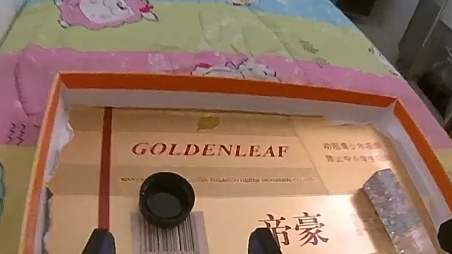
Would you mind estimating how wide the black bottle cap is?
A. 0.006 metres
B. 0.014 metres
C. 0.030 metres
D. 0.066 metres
C

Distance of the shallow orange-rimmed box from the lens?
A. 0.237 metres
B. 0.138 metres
A

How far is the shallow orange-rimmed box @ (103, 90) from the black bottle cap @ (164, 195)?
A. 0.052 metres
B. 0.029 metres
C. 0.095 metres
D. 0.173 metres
C

